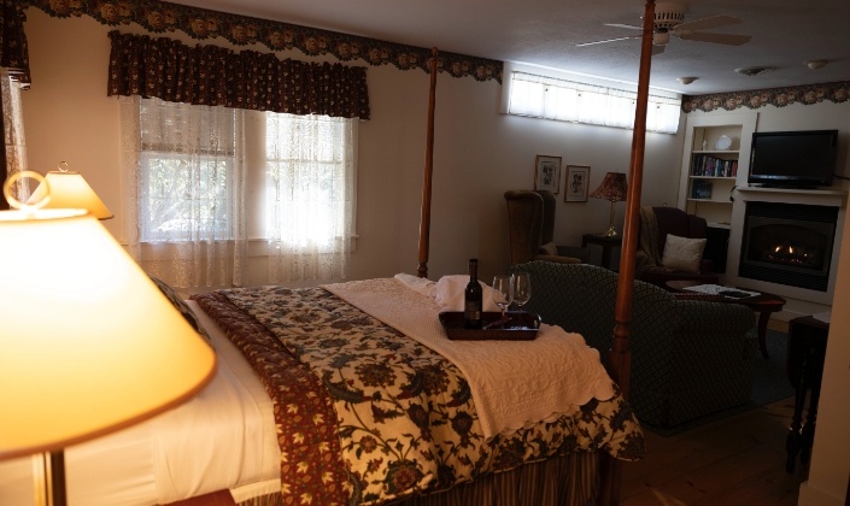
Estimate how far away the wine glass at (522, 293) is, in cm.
242.2
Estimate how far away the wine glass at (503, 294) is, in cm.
241.6
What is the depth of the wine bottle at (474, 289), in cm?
240.0
